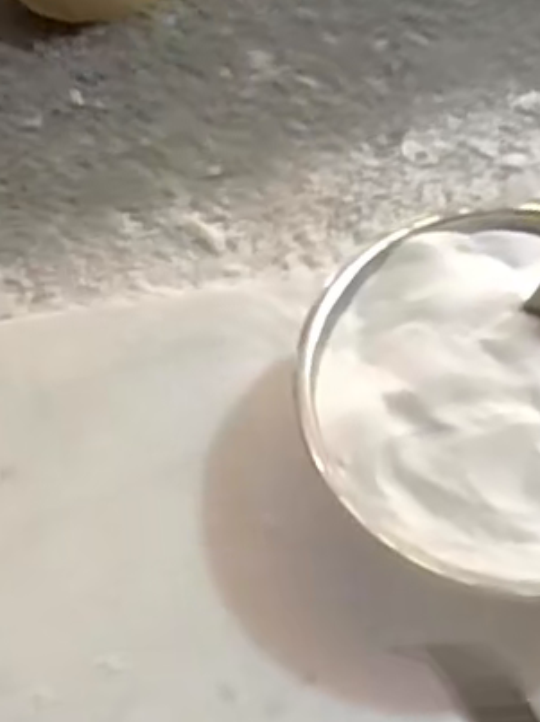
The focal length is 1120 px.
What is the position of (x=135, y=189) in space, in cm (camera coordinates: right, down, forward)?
(-6.0, -7.4, 50.7)

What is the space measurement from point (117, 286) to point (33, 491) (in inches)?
4.15

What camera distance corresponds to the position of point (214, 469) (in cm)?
41.2

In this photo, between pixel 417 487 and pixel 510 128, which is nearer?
pixel 417 487

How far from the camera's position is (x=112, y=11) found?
1.833ft

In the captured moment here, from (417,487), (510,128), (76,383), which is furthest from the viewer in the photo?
(510,128)

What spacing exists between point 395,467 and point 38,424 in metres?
0.14

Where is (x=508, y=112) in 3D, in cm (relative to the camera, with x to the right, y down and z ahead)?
(10.4, -10.8, 52.8)

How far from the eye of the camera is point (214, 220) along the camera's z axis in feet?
1.63

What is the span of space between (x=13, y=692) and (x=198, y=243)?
21.0 cm

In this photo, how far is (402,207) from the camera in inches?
19.57

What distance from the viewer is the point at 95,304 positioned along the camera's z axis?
470mm

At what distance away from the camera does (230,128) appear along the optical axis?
1.722 ft

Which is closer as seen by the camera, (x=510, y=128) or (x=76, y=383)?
(x=76, y=383)

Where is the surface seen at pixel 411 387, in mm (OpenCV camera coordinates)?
(47, 10, 382)

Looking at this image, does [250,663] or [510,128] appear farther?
[510,128]

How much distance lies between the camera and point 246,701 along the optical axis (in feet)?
1.24

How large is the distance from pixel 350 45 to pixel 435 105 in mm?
54

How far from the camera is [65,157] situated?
51.5 cm

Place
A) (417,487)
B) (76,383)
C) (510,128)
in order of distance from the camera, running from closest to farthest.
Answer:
(417,487), (76,383), (510,128)

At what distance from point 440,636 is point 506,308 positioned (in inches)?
4.55

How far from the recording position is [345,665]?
0.38m

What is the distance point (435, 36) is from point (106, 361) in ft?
0.75
